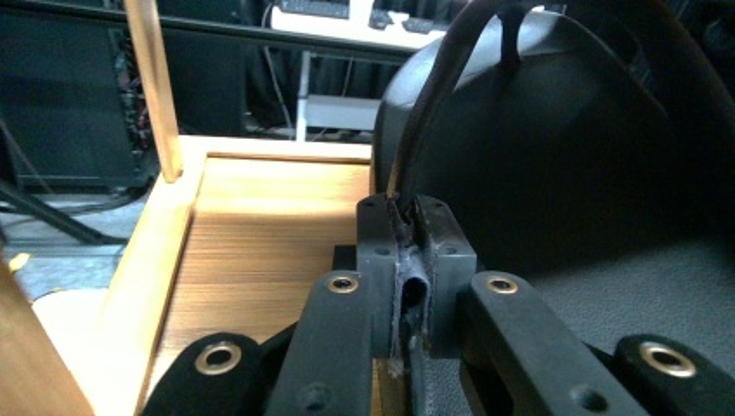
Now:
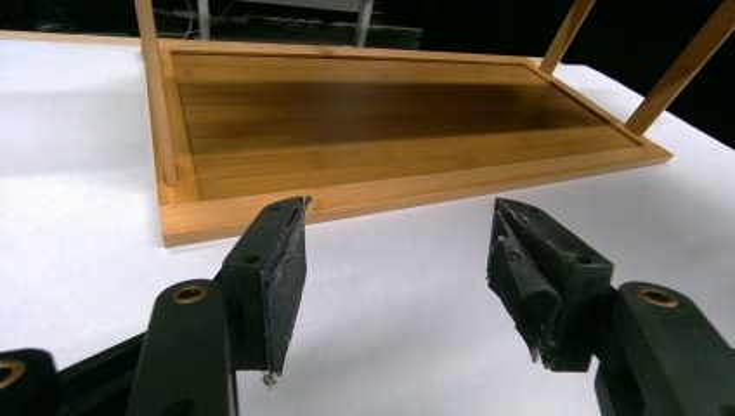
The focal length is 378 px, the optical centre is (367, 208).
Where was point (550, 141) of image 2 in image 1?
out of view
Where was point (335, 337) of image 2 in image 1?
out of view
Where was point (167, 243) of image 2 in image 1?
out of view
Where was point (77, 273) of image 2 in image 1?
out of view
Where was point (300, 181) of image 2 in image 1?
out of view
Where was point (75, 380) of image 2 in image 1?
on the gripper
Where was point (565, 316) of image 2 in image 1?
on the gripper
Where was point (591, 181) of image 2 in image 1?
out of view
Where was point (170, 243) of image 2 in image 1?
out of view
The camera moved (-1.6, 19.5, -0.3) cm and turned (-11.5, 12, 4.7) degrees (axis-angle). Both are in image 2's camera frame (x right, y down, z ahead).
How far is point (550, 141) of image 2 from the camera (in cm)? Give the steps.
Match in image 1: out of view, so can't triangulate
Depth ≈ 35.4 cm
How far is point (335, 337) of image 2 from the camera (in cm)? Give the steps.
Match in image 1: out of view, so can't triangulate
Depth ≈ 17.1 cm
